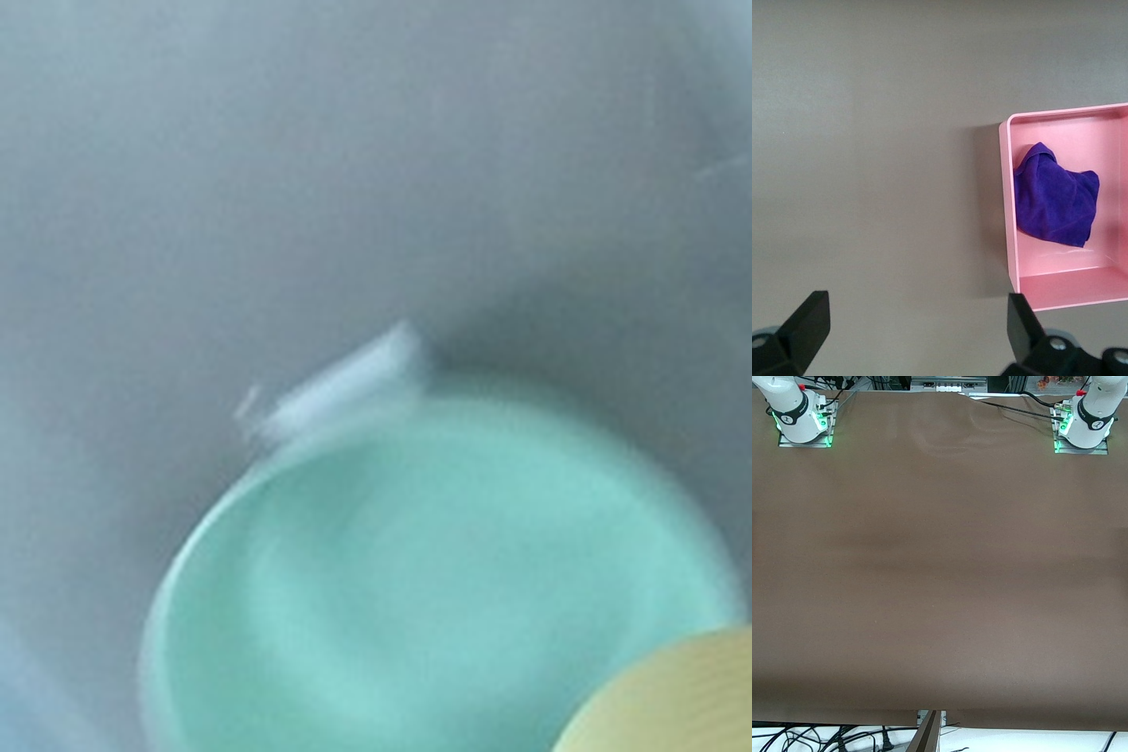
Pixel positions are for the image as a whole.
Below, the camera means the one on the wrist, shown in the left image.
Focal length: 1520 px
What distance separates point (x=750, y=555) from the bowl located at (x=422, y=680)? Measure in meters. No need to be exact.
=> 0.08
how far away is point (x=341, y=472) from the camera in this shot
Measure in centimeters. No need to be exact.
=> 34
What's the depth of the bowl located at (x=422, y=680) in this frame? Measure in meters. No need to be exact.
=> 0.36
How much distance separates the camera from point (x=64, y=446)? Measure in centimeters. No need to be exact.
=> 35
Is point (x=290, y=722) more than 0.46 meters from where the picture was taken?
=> no
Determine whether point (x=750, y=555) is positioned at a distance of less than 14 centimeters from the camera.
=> no
